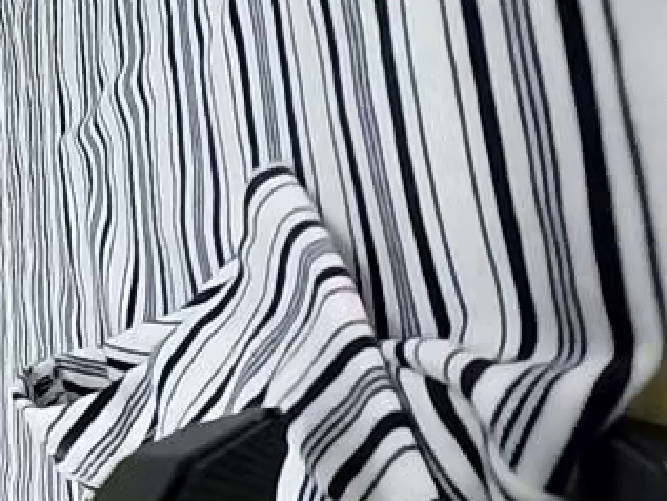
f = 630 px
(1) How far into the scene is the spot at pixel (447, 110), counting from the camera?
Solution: Approximately 12.4 cm.
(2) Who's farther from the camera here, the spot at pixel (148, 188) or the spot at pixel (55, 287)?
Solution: The spot at pixel (55, 287).
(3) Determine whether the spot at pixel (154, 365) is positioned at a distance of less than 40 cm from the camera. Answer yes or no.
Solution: Yes.
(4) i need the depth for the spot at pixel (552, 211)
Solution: Approximately 10.1 cm.
